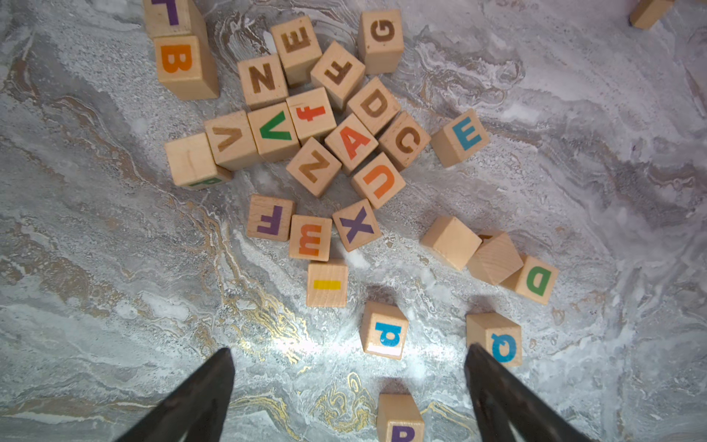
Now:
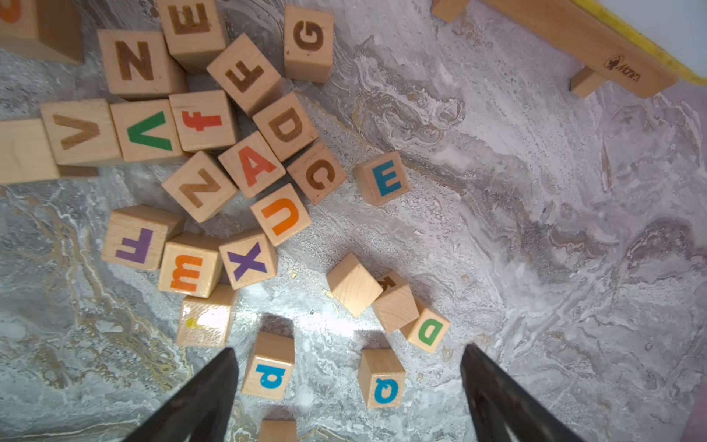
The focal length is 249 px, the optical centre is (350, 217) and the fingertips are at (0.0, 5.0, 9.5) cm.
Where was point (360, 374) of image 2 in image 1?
[469, 341]
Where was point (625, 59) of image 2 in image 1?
out of view
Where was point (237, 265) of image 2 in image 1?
[349, 229]
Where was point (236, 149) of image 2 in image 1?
[338, 130]
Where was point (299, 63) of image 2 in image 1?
[377, 54]
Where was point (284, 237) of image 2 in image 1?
[383, 200]
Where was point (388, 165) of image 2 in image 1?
[466, 121]
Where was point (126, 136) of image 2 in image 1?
[259, 134]
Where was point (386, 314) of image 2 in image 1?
[489, 265]
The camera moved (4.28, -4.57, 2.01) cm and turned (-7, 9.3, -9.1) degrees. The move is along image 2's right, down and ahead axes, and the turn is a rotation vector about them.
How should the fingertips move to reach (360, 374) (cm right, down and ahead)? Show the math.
Match in image 1: (469, 341)
Lens distortion: small
Without the rotation = (469, 341) rotated by (7, -9.3, 9.1) degrees = (402, 312)
Parallax in y = 312 - 374 = -62 px
Pixels from centre = 312 - 217 = 95 px
Depth = (focal length * move down - pixels from centre * move ahead) / parallax = (249 * (-4.57) - 95 * 2.01) / (-62) = (-1137.93 - 190.95) / (-62) = -1328.88 / (-62) = 21.4 cm
Right of the camera ≈ 0.9 cm
Down from the camera ≈ 12.6 cm
Offset = (right, down, depth) - fingertips = (0.9, 12.6, 21.4) - (0.0, 5.0, 9.5) = (0.9, 7.6, 11.9) cm
Between the fingers? no
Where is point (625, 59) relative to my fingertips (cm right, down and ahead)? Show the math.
Match in image 1: out of view, so can't triangulate
Depth by eye ≈ 17.8 cm
Right of the camera ≈ 19.7 cm
Down from the camera ≈ -10.6 cm
Offset = (right, down, depth) - fingertips = (19.7, -10.6, 17.8) - (0.0, 5.0, 9.5) = (19.7, -15.6, 8.3) cm
Between the fingers? no
